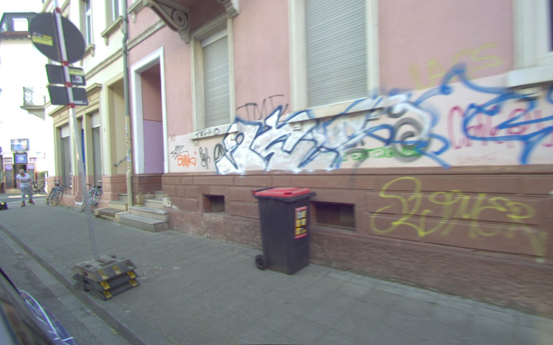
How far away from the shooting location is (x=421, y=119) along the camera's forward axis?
3070 mm

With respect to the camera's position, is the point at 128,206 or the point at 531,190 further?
the point at 128,206

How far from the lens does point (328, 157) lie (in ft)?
12.5

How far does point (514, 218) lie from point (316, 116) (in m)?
2.34

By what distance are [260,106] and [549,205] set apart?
356cm

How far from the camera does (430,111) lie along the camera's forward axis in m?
3.01

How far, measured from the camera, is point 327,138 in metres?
3.82

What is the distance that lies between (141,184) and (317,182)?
18.0 feet

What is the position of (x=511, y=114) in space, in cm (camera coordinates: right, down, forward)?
(214, -50, 258)

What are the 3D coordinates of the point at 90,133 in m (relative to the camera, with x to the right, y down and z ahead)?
(-6.59, -1.33, 10.42)

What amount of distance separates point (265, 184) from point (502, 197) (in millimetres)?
2884

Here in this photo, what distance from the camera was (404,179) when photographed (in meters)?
3.13

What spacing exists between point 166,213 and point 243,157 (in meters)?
2.60

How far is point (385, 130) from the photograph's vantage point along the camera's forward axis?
331 centimetres

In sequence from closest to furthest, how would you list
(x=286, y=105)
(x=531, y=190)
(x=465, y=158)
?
(x=531, y=190), (x=465, y=158), (x=286, y=105)

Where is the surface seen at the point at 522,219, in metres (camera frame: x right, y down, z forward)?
(2.16, 0.41, 2.48)

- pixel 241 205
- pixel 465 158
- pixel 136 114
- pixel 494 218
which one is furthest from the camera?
pixel 136 114

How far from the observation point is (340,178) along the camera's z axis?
3605 mm

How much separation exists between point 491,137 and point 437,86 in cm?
70

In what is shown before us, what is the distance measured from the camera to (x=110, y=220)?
7832 mm

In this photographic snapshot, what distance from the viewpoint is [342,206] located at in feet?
12.6

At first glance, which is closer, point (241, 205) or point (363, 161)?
point (363, 161)

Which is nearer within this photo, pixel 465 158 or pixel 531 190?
pixel 531 190
